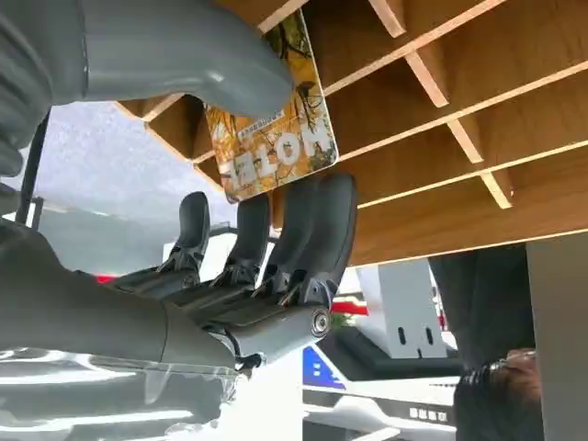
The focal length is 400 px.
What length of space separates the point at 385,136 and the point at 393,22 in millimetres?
36

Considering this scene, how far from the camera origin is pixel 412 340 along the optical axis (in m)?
1.051

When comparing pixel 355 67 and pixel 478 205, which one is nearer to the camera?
pixel 355 67

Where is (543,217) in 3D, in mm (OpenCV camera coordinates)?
(84, -1, 134)

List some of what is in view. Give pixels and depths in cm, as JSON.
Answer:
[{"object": "card", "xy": [280, 130], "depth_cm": 12.7}]

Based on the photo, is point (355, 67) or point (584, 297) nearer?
point (355, 67)

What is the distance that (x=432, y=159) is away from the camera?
0.138 metres

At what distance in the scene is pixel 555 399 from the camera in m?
0.157

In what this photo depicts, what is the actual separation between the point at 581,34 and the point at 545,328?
119 mm

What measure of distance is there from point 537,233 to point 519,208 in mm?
11

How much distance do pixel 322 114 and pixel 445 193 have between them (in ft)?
0.238

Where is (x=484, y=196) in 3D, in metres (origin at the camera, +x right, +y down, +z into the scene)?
(0.071, -0.009, 0.149)

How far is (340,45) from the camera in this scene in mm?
115

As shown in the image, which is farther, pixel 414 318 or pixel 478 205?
pixel 414 318

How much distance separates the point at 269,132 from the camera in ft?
0.426

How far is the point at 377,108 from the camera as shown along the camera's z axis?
0.129 m

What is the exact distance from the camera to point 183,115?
0.522ft

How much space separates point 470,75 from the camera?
0.356 ft
